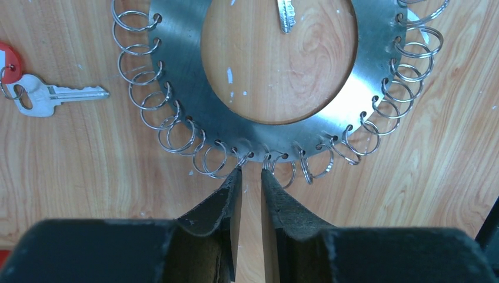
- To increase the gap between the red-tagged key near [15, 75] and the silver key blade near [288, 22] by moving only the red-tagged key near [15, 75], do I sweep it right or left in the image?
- Left
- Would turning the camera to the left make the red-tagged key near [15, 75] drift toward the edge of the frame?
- No
